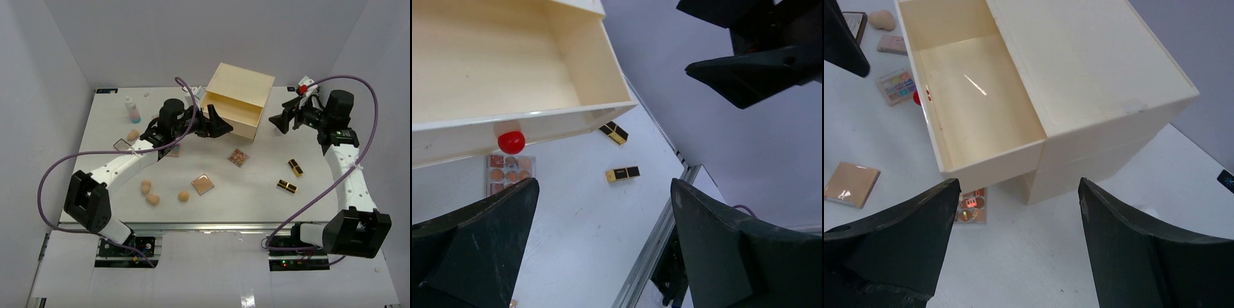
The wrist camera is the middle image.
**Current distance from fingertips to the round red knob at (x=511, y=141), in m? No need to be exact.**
Roughly 0.08 m.

